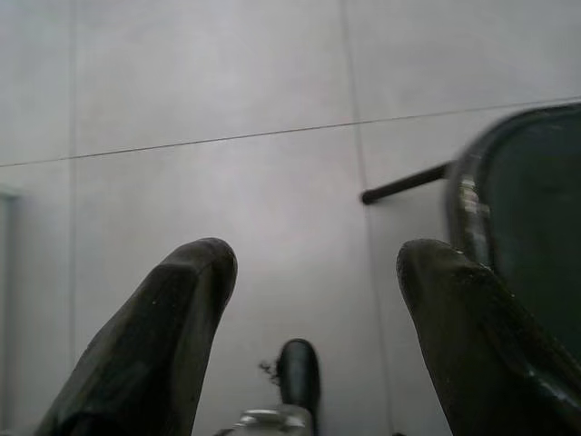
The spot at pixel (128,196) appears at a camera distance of 715 millimeters.
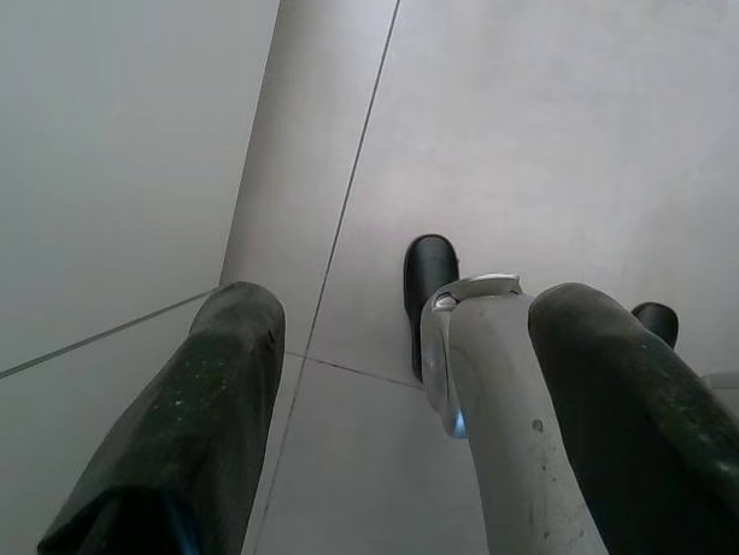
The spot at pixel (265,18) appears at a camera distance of 506 millimeters.
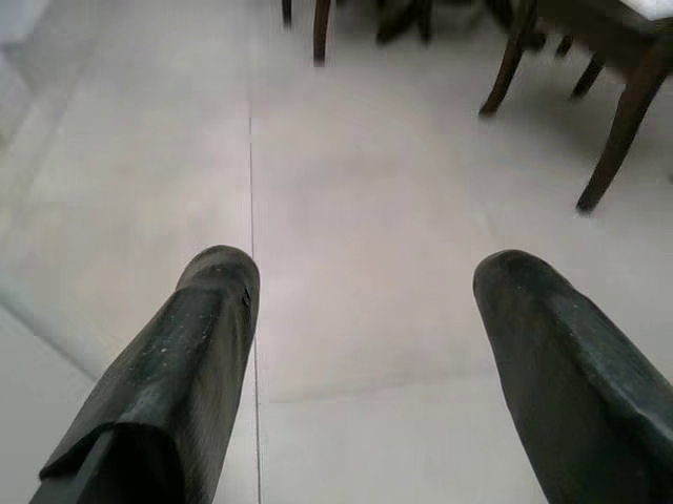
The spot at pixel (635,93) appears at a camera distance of 871 millimeters.
